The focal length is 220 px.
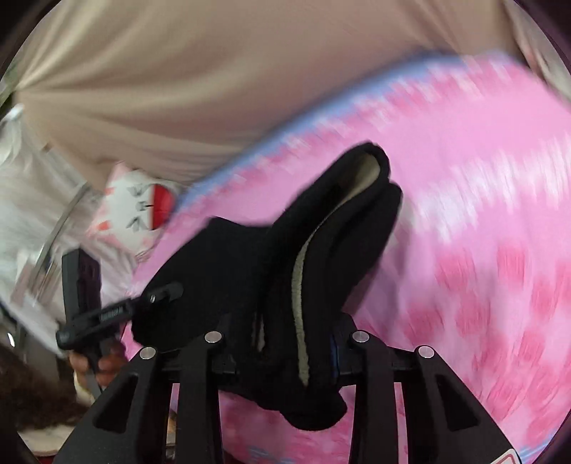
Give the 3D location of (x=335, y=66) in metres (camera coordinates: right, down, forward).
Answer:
(0.102, -0.361, 0.347)

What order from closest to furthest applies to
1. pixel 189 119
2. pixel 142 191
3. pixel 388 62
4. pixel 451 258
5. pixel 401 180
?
pixel 451 258 < pixel 401 180 < pixel 388 62 < pixel 189 119 < pixel 142 191

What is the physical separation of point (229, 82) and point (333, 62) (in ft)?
0.73

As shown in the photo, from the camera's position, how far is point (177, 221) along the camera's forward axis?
0.76 meters

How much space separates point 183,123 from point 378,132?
47.9 cm

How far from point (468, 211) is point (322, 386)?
205 mm

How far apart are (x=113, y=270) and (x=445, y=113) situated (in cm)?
126.9

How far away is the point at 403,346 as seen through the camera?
144 mm

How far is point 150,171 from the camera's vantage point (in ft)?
2.45

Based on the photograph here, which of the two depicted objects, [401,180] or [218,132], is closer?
[401,180]

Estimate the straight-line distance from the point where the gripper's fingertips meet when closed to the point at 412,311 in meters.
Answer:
0.11

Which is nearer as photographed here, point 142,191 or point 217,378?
point 217,378

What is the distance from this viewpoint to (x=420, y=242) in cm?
18.2

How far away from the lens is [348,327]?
0.08 metres

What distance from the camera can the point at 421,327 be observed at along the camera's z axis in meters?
0.14

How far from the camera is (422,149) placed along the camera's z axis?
23.5cm

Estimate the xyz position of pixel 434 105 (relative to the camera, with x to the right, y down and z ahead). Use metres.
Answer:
(0.248, -0.225, 0.257)

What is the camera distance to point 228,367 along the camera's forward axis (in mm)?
65

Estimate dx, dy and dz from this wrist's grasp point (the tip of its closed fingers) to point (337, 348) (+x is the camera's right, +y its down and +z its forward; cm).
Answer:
(1.7, 0.3, -5.7)

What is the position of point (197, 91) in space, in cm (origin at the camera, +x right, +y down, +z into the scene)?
(-20.4, -34.0, 39.2)

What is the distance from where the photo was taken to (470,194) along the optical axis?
164 mm

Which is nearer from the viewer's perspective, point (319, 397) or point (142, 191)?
point (319, 397)

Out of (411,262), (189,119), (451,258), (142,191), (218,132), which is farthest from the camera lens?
(142,191)

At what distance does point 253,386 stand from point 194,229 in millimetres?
579

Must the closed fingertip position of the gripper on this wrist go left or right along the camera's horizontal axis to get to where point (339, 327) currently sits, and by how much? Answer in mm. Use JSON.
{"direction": "right", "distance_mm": 20}

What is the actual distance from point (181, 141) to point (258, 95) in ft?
1.03

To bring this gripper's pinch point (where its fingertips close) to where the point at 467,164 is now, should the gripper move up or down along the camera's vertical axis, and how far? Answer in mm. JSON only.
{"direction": "up", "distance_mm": 124}
